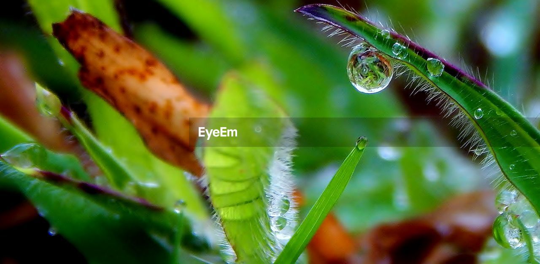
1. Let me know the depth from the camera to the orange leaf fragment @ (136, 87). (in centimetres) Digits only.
4.9
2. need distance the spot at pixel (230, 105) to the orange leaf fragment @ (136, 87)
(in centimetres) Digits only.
1.0
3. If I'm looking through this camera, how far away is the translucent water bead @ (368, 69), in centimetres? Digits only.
4.1
